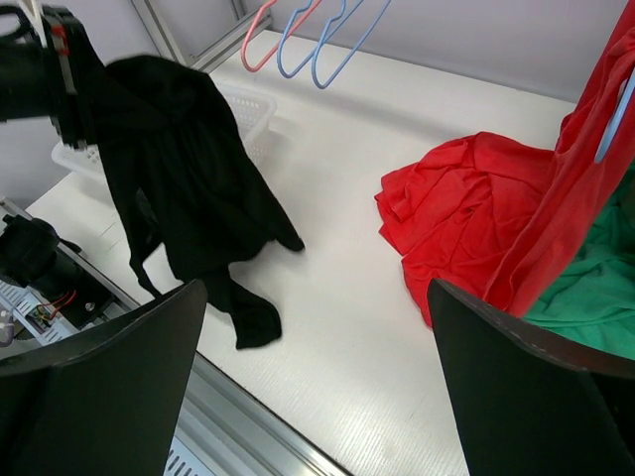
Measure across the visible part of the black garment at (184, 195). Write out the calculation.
Real size ≈ 36.6 cm
Edge pixels: (113, 63), (265, 344)
Size in the image = sqrt((265 - 113)^2 + (344 - 63)^2) = 319 px
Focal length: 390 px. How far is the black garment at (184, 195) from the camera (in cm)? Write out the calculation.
Depth = focal length * real size / size in the image = 390 * 36.6 / 319 = 44.7 cm
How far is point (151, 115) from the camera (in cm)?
36.5
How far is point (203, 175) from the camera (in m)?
0.415
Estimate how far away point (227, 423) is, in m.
0.474
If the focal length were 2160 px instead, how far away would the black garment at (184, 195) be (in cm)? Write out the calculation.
Depth = focal length * real size / size in the image = 2160 * 36.6 / 319 = 247.8 cm
